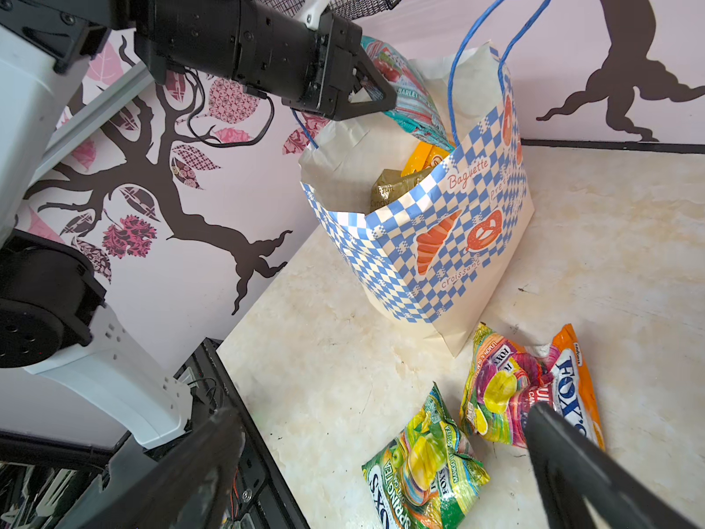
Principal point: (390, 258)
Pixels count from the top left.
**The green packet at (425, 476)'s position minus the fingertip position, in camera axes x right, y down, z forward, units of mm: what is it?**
(49, 181, 231)

